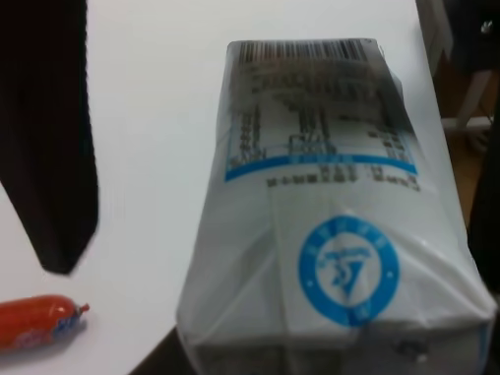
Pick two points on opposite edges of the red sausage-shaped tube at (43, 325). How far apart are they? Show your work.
Actual size ≈ 2.8 cm
Opposite edges: (39, 296), (47, 345)
Size in the image = √((47 − 39)² + (345 − 296)²) = 50 px
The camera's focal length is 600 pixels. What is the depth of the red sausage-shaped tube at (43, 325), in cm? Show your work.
Depth = focal length × actual size / size in the image = 600 × 2.8 / 50 = 33.6 cm
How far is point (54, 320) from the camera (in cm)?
33.1
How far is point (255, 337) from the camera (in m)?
0.075
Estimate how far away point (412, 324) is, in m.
0.076
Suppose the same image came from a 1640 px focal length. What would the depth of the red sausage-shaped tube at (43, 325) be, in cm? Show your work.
Depth = focal length × actual size / size in the image = 1640 × 2.8 / 50 = 91.8 cm
